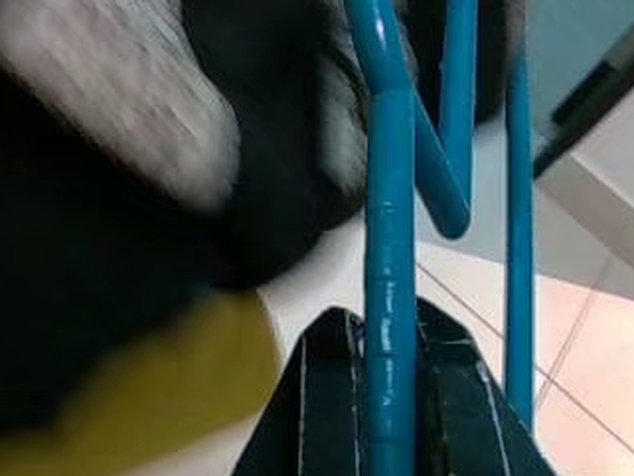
* **pixel 386,178 z distance from camera:** 9.1 cm
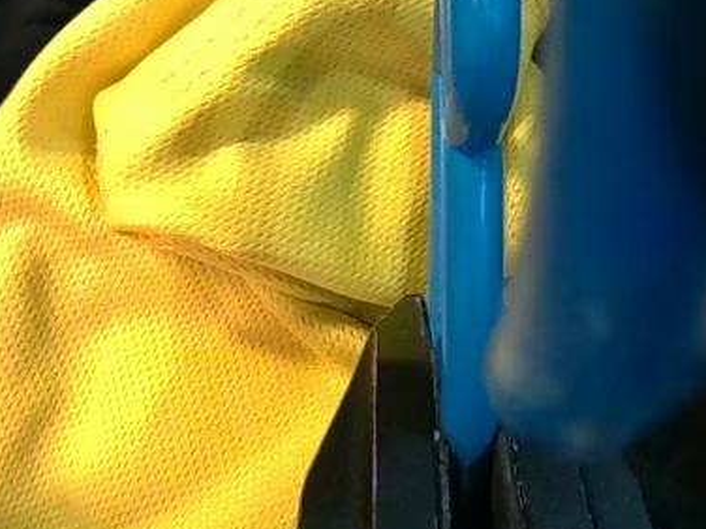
* **pixel 475,25 z distance from camera:** 7.2 cm
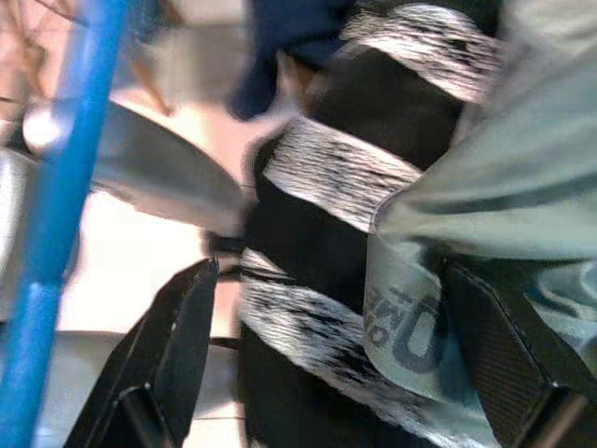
* **pixel 26,287 z distance from camera:** 10.5 cm
